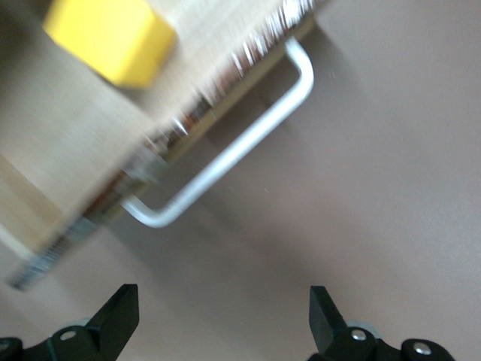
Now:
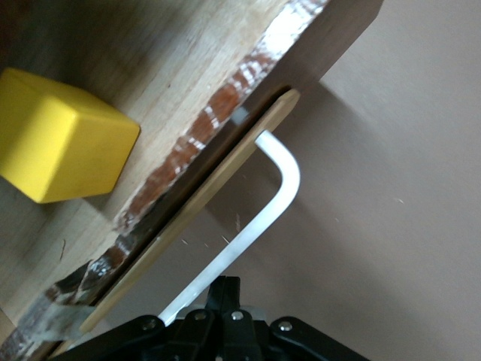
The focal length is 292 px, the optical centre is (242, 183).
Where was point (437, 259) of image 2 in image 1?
[355, 119]
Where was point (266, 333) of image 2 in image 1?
on the gripper
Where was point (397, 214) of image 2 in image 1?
[329, 83]
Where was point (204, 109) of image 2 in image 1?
moved
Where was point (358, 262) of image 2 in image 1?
[297, 124]
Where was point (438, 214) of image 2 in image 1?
[359, 83]
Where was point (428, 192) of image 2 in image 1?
[352, 64]
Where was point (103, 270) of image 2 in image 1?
moved
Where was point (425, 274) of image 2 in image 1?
[347, 132]
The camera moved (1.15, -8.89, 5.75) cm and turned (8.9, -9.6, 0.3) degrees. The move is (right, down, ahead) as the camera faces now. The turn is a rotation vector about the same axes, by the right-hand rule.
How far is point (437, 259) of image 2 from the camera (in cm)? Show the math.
Match in image 1: (355, 119)
Lens distortion: small
Corrected for the turn = (355, 119) rotated by (-8.9, 9.6, -0.3) degrees = (412, 161)
Disparity in y = 161 - 259 = -98 px
Pixels from centre = 161 - 183 = -22 px
Depth = (focal length · move down - pixels from centre · move ahead) / disparity = (292 · (-8.89) - (-22) · 5.75) / (-98) = (-2595.88 - (-126.5)) / (-98) = -2469.38 / (-98) = 25.2 cm
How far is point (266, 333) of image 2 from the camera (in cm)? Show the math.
Match in image 1: it moves with the camera, so can't triangulate
Estimated depth ≈ 11.0 cm
